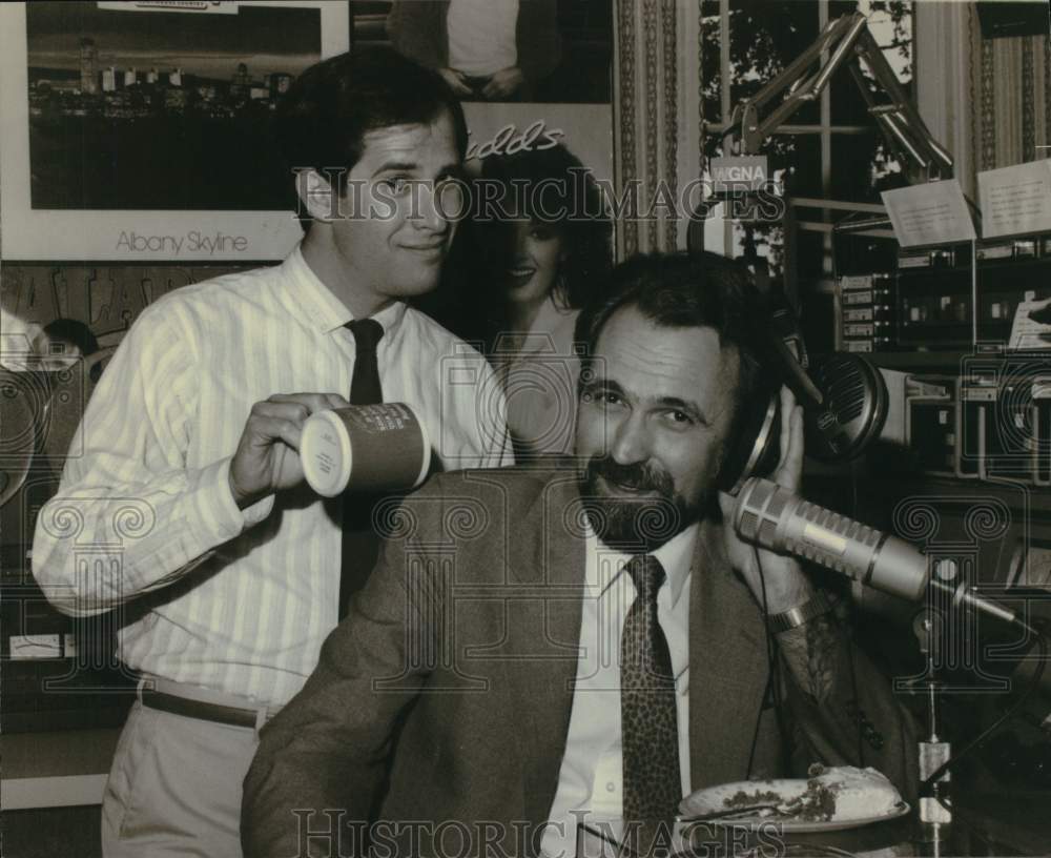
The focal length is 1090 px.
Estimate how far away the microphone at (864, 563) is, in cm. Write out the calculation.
Opposite edges: (737, 501), (1027, 626)
True size across the line of sight ≈ 37.8 cm
Size in pixels = √((1027 − 737)² + (626 − 501)²) = 316 px
Depth = focal length × true size ÷ size in pixels = 1090 × 37.8 ÷ 316 = 130.4 cm
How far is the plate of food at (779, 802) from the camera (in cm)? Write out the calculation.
Opposite edges: (679, 805), (908, 805)
True size across the line of sight ≈ 24.1 cm
Size in pixels = 908 − 679 = 229 px
Depth = focal length × true size ÷ size in pixels = 1090 × 24.1 ÷ 229 = 114.7 cm
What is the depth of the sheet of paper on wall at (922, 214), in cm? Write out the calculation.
Opposite edges: (890, 223), (969, 207)
True size across the line of sight ≈ 13.5 cm
Size in pixels = √((969 − 890)² + (223 − 207)²) = 81 px
Depth = focal length × true size ÷ size in pixels = 1090 × 13.5 ÷ 81 = 181.7 cm
